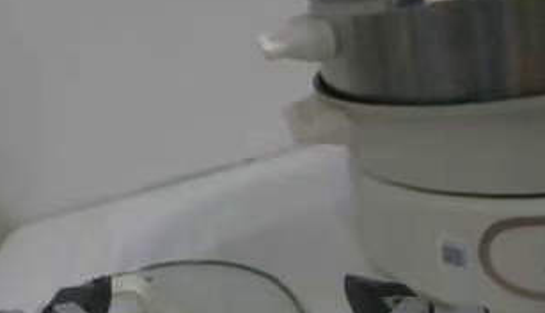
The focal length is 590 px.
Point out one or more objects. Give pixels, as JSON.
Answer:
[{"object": "cover", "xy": [160, 306]}]

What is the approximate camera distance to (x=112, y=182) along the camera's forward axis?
0.752 meters

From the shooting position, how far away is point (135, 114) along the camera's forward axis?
2.392 ft

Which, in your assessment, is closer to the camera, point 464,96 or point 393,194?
point 464,96

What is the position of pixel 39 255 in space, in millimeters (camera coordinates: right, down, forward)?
(-264, 112, 636)

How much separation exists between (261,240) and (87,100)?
12.33 inches

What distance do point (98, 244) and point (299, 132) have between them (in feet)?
1.039

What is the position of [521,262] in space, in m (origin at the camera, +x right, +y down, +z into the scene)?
(0.136, 0.058, 0.342)

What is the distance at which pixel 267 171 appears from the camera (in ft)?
2.372

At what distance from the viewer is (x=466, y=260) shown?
362 mm

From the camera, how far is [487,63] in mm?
310

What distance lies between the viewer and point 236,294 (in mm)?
472

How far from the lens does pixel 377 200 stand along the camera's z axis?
40.7 cm

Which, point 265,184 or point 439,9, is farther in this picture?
point 265,184

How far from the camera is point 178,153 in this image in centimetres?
75.3

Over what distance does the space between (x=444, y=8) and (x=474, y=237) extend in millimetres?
133

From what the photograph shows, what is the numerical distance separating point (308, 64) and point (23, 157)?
0.384 meters

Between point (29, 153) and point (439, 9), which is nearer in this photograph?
point (439, 9)
